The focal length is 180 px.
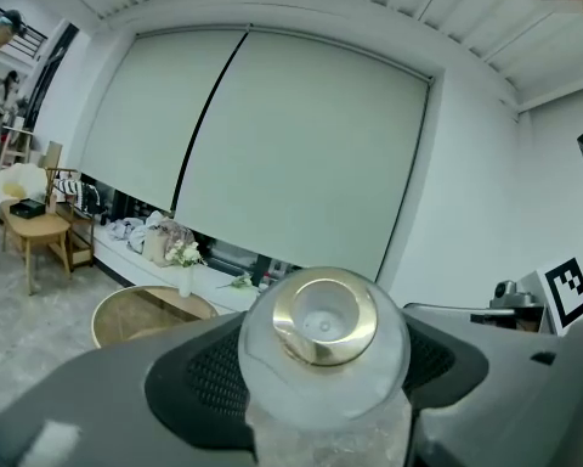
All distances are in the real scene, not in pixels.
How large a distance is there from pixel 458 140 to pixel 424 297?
49.17 inches

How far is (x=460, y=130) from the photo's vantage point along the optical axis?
0.918 m

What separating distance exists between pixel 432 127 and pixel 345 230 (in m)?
1.085

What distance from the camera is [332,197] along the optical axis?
130.9 cm

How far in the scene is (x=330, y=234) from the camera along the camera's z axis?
1343 millimetres

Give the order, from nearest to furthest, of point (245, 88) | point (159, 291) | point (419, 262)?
point (159, 291), point (419, 262), point (245, 88)

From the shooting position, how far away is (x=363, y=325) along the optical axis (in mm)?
64

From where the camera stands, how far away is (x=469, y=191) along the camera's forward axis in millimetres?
965

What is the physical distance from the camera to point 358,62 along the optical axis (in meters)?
1.137

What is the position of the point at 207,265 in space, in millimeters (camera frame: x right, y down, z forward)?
(-744, 282, 1582)

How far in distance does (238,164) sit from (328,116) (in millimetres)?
787

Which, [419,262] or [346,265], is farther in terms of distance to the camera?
[346,265]

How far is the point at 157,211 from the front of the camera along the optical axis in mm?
1489

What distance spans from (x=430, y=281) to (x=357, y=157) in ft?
3.578

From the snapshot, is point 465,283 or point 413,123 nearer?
point 465,283

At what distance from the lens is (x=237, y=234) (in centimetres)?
142.5

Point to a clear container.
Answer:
[327,367]

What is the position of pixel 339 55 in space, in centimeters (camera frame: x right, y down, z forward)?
(34.5, -154.5, 114.8)
